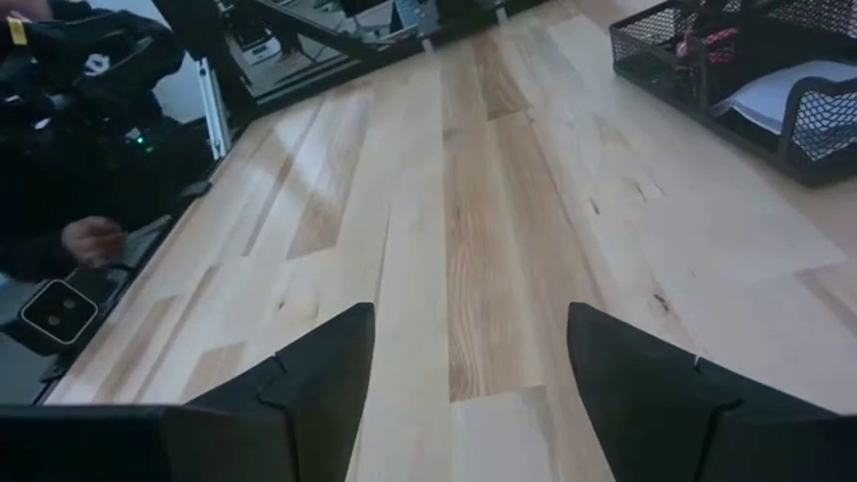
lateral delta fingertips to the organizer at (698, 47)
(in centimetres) 14.8 centimetres to the right
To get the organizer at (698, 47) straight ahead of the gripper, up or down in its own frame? up
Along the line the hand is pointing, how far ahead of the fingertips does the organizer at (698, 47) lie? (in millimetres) 184 millimetres
